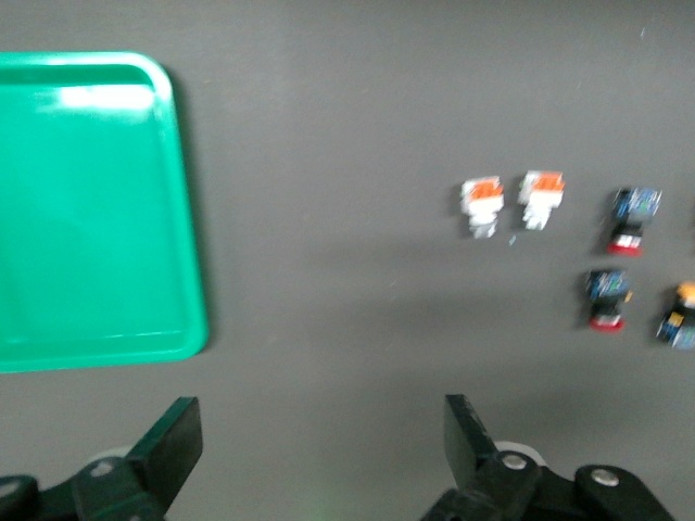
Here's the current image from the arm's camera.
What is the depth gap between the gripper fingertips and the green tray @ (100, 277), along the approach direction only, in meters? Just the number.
0.323
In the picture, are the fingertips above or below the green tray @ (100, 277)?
below
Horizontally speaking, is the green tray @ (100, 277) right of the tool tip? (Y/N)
N
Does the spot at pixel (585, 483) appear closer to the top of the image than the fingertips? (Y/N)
N
